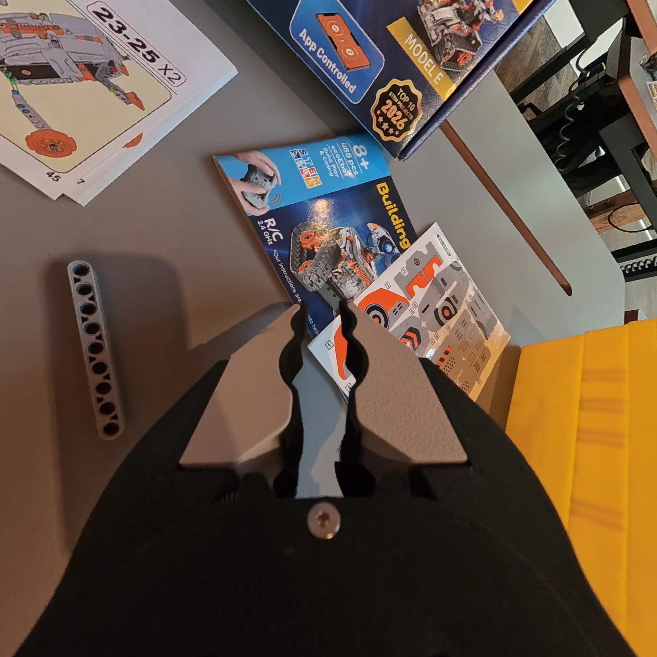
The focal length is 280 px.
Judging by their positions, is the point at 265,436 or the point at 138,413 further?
the point at 138,413

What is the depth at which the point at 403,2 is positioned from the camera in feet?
0.46

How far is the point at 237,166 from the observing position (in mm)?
152

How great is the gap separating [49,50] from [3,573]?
0.680 feet

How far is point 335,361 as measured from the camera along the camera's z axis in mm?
166

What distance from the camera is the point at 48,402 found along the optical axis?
0.344 ft

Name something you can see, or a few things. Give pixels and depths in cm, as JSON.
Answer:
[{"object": "dark blue product box", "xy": [391, 53], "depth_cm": 15.4}, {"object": "grey table", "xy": [178, 231], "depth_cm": 13.7}, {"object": "blue booklet", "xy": [320, 220], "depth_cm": 17.5}, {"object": "sticker sheet", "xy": [434, 302], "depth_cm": 21.7}]

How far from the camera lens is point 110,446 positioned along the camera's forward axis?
111mm

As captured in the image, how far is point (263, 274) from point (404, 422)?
11.5cm

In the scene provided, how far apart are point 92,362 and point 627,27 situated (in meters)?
1.87

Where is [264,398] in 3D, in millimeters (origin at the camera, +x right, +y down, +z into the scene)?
(-19, 20, 80)

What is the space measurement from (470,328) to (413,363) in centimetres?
17.0

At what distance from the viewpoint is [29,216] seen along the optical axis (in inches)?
4.35

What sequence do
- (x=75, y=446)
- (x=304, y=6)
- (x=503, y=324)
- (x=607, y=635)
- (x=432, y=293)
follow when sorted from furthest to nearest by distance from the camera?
(x=503, y=324)
(x=432, y=293)
(x=304, y=6)
(x=75, y=446)
(x=607, y=635)

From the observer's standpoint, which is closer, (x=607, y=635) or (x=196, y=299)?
(x=607, y=635)

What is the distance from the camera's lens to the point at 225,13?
16.9 centimetres

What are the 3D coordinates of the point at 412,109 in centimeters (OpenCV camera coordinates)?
(5.1, -13.4, 16.9)

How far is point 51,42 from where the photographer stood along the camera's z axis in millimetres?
122
